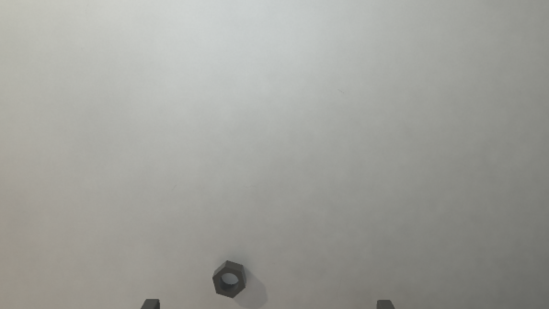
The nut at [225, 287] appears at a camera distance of 21.8 cm.
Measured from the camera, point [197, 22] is 20.1 cm away.
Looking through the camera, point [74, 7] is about 20.1 cm away.
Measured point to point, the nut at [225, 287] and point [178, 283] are 2.7 cm apart.
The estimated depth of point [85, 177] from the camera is 21.5 cm.
